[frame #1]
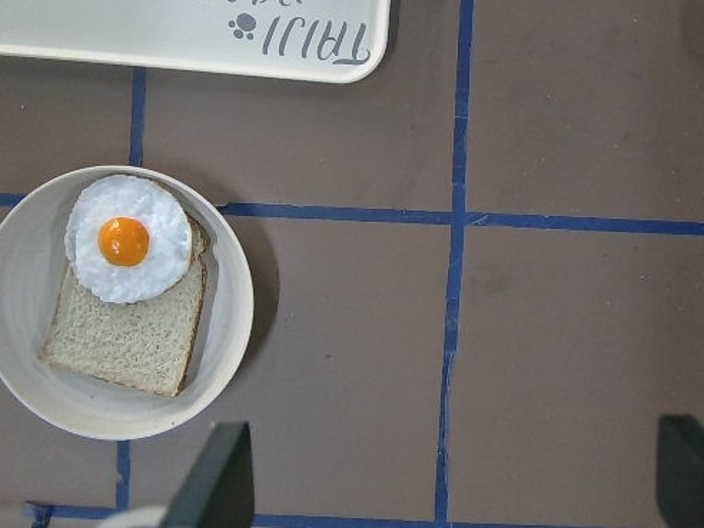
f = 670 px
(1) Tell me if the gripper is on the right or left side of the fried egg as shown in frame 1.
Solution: Right.
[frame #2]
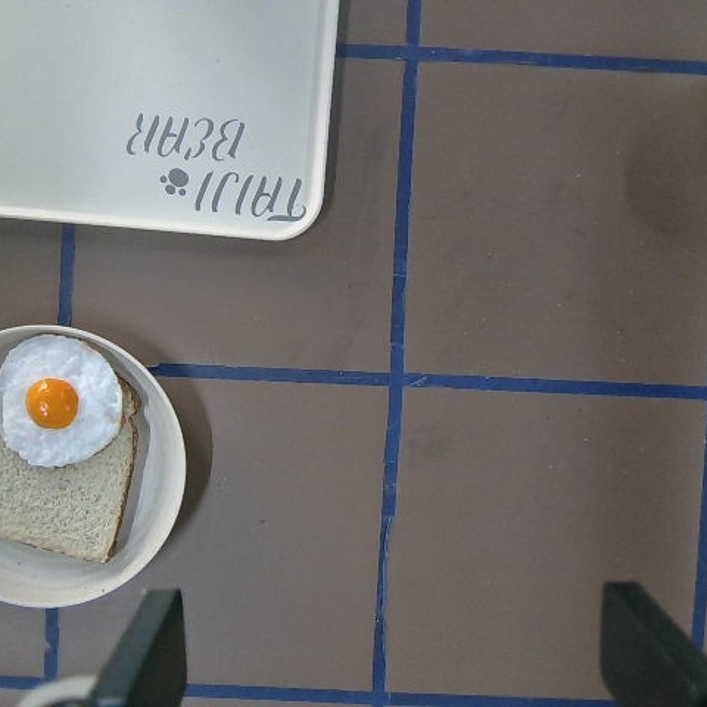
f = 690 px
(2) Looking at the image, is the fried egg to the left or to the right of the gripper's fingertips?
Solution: Left.
